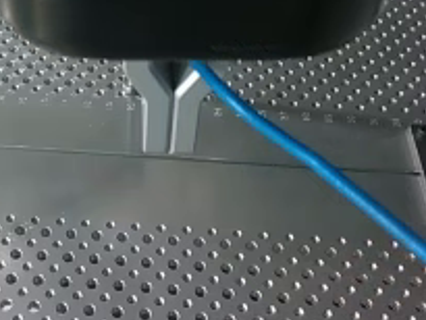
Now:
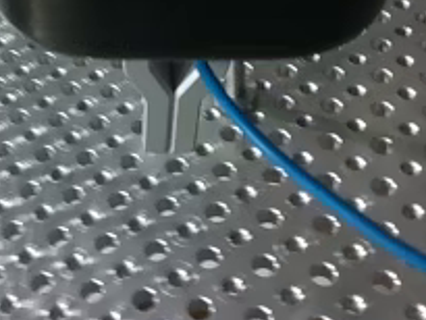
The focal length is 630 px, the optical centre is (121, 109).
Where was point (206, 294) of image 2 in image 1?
out of view
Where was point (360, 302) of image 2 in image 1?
out of view
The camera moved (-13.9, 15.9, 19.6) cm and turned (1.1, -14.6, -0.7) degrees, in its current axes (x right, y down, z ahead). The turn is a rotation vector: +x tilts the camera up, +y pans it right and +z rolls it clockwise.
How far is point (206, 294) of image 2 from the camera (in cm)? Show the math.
In image 1: out of view, so can't triangulate
Estimated depth ≈ 22.5 cm
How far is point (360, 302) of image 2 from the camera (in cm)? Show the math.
In image 1: out of view, so can't triangulate
Estimated depth ≈ 21.4 cm
